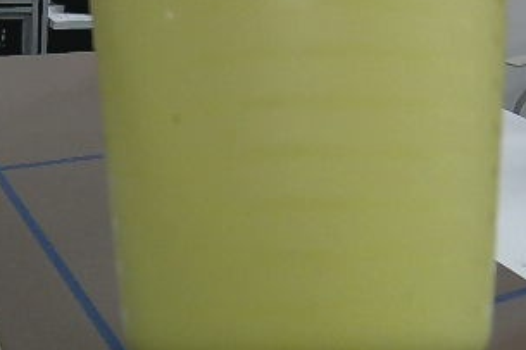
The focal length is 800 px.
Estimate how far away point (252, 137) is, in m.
0.117
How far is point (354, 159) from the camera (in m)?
0.116
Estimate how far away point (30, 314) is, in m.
0.626
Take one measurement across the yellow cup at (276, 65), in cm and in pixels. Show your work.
True size ≈ 6.7 cm
Edges: (99, 65), (500, 65)
Size in pixels = 500 − 99 = 401 px
